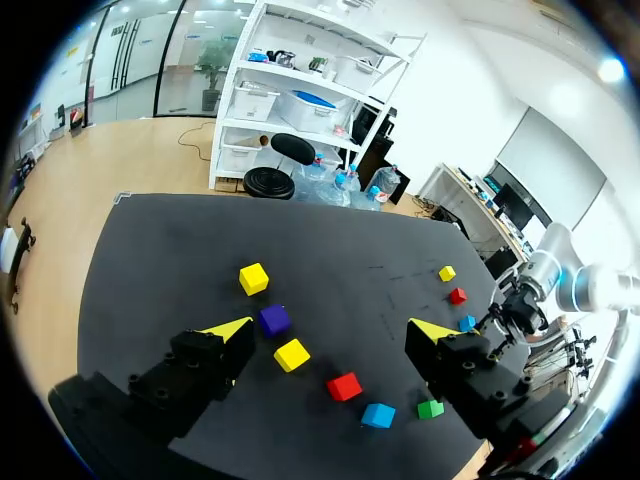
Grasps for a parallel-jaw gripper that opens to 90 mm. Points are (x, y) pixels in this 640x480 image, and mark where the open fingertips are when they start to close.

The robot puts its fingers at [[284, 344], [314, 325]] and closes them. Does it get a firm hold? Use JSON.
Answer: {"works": false, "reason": "finger_hits_object"}

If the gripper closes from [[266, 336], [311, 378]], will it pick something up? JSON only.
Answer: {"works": false, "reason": "blocked"}

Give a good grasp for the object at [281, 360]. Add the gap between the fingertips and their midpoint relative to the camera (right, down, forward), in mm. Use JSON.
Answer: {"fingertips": [[273, 368], [304, 346]], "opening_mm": 54, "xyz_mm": [-51, 144, 237]}

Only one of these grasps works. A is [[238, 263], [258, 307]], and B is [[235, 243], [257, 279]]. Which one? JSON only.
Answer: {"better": "A", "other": "finger_hits_object"}

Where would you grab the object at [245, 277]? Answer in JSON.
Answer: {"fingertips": [[241, 266], [267, 299]]}

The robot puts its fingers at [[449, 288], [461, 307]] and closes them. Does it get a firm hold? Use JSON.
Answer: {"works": true}

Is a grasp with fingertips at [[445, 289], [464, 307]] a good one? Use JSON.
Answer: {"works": true}

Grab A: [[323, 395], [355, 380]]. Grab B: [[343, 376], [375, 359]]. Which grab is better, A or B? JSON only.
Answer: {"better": "A", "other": "finger_hits_object"}

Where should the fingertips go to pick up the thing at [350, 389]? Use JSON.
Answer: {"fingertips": [[329, 370], [351, 404]]}

